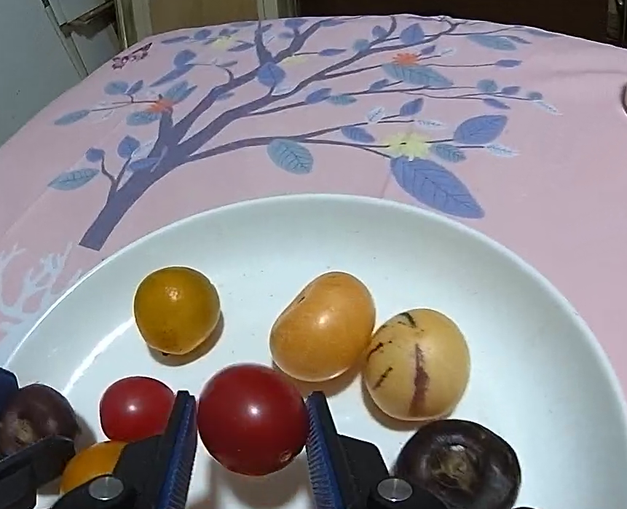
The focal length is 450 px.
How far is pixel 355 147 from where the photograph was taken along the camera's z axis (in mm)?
298

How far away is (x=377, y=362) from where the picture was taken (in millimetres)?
150

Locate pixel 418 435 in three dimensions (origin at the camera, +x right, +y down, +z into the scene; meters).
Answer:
(0.036, 0.058, 0.137)

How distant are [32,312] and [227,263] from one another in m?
0.134

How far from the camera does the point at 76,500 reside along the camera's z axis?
0.064 meters

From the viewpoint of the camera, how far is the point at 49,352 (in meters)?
0.178

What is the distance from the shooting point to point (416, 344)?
0.476 ft

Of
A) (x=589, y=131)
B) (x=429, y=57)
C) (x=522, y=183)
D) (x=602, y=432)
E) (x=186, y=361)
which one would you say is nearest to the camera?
(x=602, y=432)

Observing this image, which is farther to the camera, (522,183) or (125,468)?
(522,183)

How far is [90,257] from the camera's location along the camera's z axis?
0.259 meters

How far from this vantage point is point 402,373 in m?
0.143

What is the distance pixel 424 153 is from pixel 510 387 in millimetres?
173

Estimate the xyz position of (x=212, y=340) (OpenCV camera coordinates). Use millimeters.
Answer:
(-45, 39, 196)

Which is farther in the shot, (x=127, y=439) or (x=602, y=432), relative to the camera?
(x=127, y=439)

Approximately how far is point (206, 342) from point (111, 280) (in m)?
0.056

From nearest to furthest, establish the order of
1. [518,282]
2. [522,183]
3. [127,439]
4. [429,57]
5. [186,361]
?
[127,439], [518,282], [186,361], [522,183], [429,57]

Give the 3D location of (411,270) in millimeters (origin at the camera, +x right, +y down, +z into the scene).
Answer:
(43, 7, 194)

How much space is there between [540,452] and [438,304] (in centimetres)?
7.6

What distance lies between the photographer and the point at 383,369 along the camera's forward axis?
14.7 cm

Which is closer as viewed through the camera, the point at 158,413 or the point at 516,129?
the point at 158,413

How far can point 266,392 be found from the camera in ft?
0.357

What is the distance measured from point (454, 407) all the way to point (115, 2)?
5.206 feet

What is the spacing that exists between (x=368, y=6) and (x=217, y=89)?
903 mm
